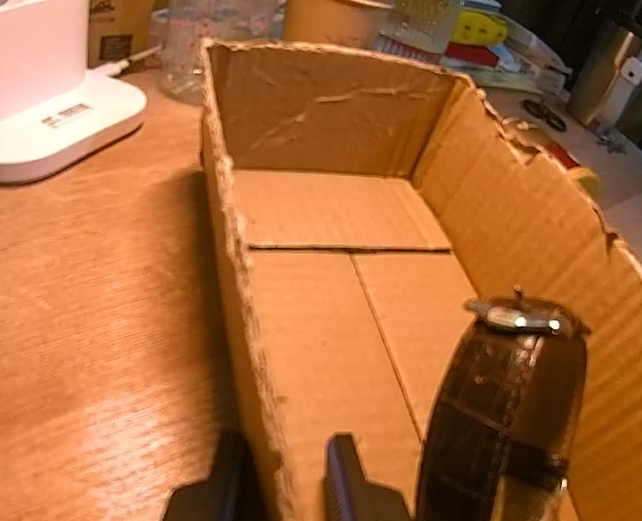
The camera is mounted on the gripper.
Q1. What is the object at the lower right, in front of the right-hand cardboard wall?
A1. It is a wristwatch with a dark brown leather strap, seen from the side.

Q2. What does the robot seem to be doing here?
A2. It seems to be putting a watch into an open cardboard box or taking it out.

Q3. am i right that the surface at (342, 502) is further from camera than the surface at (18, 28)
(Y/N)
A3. N

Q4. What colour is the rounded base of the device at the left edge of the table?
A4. White

